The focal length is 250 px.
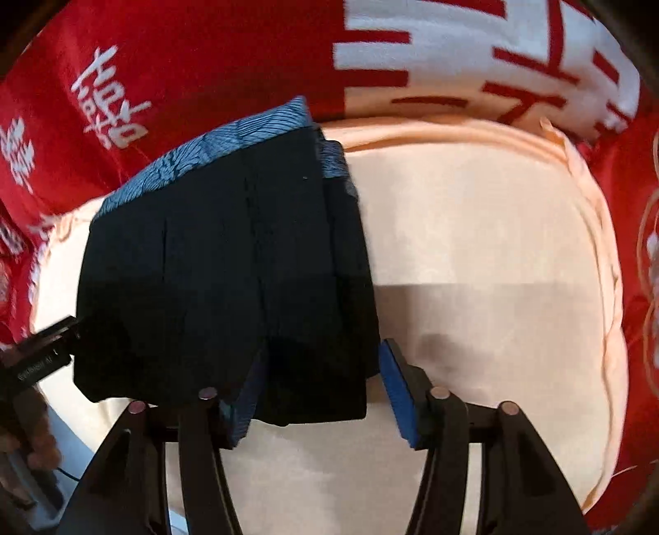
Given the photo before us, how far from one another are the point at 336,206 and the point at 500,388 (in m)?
0.163

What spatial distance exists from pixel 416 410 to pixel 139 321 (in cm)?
17.6

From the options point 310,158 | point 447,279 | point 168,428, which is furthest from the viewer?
point 447,279

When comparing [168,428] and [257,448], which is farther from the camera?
[257,448]

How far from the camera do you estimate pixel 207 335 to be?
134mm

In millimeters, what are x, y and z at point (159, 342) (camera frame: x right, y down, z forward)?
(-110, 40, 140)

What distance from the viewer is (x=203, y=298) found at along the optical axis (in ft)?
0.442

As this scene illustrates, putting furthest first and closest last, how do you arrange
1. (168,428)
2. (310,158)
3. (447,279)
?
(447,279) → (310,158) → (168,428)

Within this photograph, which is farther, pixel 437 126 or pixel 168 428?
pixel 437 126

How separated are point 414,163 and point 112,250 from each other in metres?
0.257

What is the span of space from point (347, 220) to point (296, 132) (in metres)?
0.059

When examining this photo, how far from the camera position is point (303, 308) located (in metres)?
0.117

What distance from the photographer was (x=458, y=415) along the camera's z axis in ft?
0.204

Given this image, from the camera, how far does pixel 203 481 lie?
4.0cm

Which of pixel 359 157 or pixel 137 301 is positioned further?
pixel 359 157

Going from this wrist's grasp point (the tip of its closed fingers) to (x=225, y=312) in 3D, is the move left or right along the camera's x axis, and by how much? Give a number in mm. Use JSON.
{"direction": "left", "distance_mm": 54}

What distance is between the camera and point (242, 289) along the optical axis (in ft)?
0.415

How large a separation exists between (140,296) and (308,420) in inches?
5.43

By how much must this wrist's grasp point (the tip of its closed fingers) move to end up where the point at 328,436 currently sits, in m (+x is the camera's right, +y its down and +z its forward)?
(0.002, 0.071, 0.023)

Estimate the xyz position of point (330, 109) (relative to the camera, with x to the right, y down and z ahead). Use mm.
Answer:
(6, -151, 184)

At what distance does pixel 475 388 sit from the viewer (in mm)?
138

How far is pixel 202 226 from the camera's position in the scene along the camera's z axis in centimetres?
13.5

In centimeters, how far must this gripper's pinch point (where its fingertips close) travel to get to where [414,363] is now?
6.5

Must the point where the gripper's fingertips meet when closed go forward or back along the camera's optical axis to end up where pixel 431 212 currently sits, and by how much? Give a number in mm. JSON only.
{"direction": "forward", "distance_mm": 43}

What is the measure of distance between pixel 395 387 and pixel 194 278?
122 millimetres

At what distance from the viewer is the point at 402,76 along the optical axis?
0.134 meters

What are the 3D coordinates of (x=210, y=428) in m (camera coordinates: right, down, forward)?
(-0.033, 0.043, 0.060)
